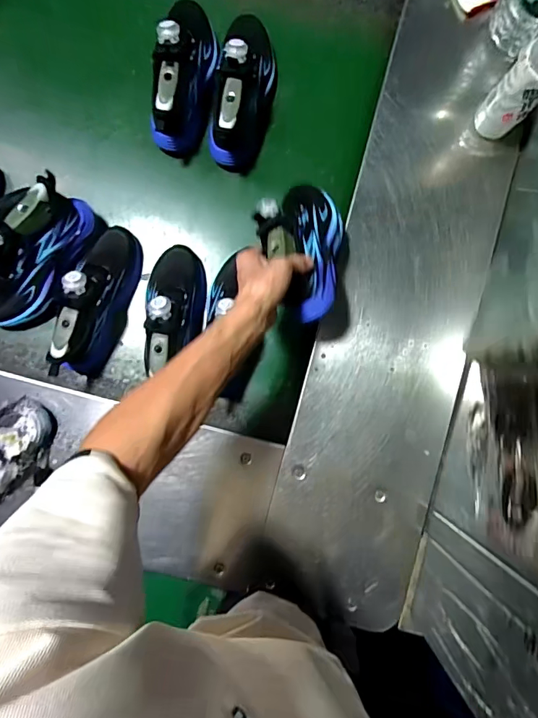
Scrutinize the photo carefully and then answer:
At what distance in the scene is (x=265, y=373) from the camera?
0.722 meters

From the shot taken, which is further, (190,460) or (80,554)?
(190,460)

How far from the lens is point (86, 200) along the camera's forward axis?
2.278 feet

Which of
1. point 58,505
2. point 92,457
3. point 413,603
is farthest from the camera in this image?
point 413,603

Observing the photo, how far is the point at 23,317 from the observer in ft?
2.282

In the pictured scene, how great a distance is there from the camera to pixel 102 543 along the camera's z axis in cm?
26.7

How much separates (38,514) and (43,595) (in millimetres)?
80

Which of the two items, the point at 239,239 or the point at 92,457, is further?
the point at 239,239

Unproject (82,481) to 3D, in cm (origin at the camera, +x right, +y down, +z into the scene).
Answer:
(-13.4, 8.8, 31.9)

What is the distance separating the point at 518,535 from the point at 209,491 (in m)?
0.540

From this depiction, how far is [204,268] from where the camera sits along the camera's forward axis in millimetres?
729

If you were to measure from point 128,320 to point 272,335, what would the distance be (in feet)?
0.808

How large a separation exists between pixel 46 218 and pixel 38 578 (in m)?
0.542

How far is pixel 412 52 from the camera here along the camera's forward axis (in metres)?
0.714

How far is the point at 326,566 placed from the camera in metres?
0.702

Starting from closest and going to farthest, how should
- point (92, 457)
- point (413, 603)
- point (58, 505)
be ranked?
point (58, 505), point (92, 457), point (413, 603)

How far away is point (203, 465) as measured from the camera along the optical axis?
698mm

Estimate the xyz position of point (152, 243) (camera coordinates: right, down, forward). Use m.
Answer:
(-0.192, -0.190, 0.733)

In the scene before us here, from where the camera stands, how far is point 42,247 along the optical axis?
0.630 meters

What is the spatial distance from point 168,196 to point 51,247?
0.206 metres

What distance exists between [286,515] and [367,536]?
5.17 inches

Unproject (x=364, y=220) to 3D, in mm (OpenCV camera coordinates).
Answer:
(151, -220, 705)
